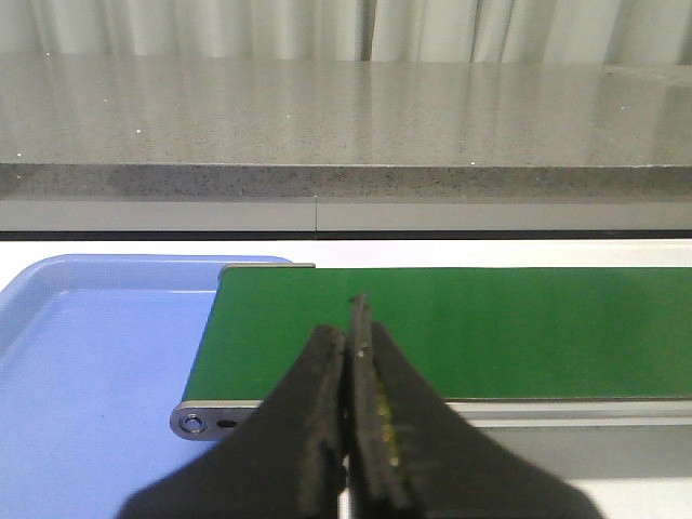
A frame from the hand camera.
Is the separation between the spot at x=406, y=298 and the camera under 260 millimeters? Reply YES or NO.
NO.

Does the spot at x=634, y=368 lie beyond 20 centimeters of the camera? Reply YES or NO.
YES.

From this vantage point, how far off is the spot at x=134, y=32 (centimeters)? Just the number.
105.6

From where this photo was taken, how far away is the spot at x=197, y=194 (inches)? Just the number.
23.2

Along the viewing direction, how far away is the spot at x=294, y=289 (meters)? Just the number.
0.421

